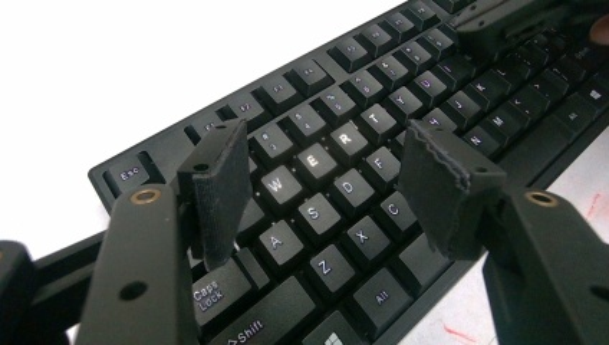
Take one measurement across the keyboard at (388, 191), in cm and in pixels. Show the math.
True size: about 13.1 cm
Opposite edges: (312, 50), (443, 293)
Size in the image = sqrt((443 - 312)^2 + (293 - 50)^2) = 276 px
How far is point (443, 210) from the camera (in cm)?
8.2
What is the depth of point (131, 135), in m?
0.155
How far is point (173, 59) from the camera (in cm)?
18.0
